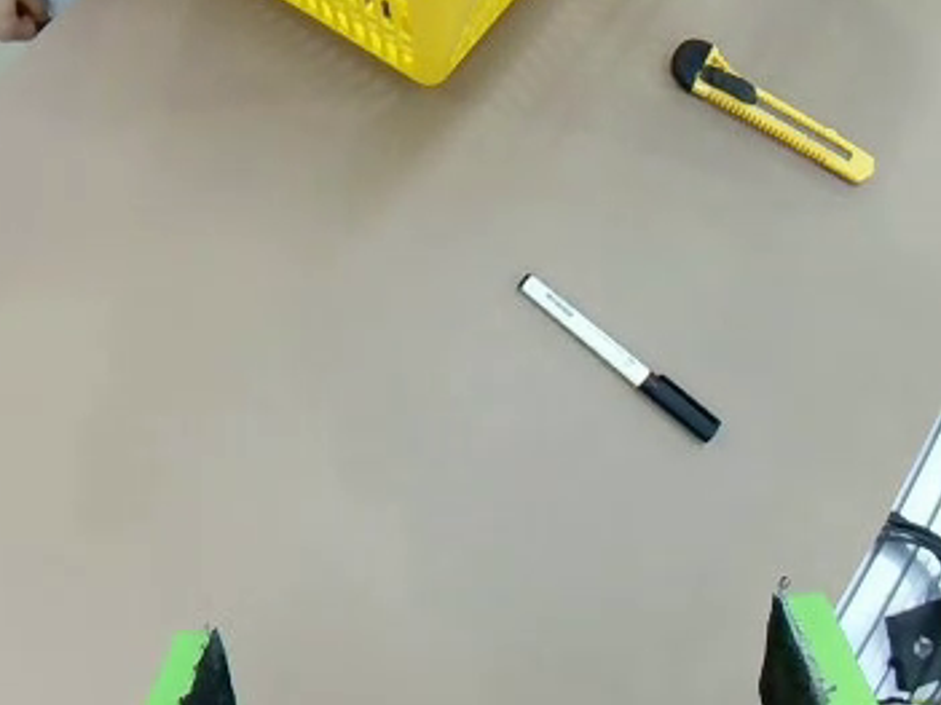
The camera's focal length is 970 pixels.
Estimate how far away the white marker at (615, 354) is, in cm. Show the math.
True span ~ 13.6 cm
Edges: (523, 280), (713, 432)
Span in pixels = sqrt((713 - 523)**2 + (432 - 280)**2) = 243 px
Distance from the camera = focal length * true span / span in pixels = 970 * 13.6 / 243 = 54.3 cm
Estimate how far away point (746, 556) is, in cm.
51.0
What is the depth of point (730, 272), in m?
0.550
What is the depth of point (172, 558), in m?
0.496
